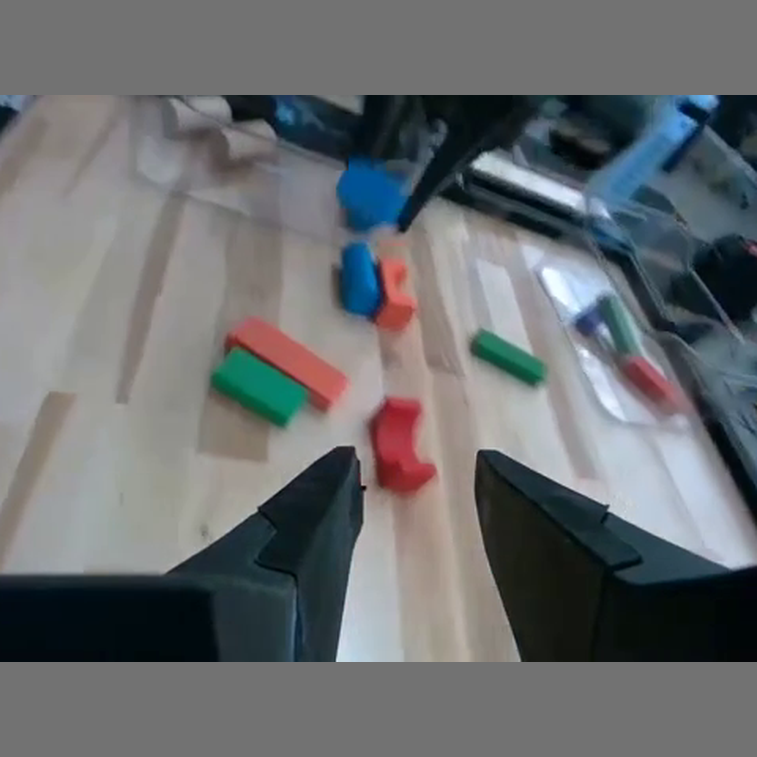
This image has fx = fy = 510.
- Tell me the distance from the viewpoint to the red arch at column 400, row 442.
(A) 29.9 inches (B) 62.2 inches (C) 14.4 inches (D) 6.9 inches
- C
